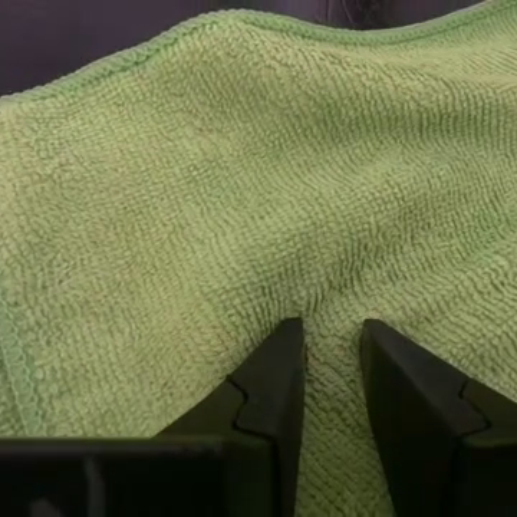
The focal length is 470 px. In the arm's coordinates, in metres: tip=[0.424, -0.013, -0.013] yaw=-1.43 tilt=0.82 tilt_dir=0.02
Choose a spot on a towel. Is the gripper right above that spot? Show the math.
Towel: at (329, 308)
Spot straight below the gripper: (334, 343)
Error right in the picture: about -0.002 m
Error up in the picture: about 0.007 m
Picture right, in the arm's axes = (cos(yaw), sin(yaw)) = (cos(-1.43), sin(-1.43)) = (0.140, -0.990)
Picture up, in the arm's axes = (-sin(yaw), cos(yaw)) = (0.990, 0.140)
Move = error right * picture right + error up * picture up = -0.002 * (0.140, -0.990) + 0.007 * (0.990, 0.140) = (0.007, 0.003) m
New position = tip + move = (0.424, -0.013) + (0.007, 0.003) = (0.431, -0.010) m
Distance to move = sqrt(0.007^2 + 0.003^2) = 0.008 m
Lined up (within 0.02 m)? 0.008 < 0.02, so yes
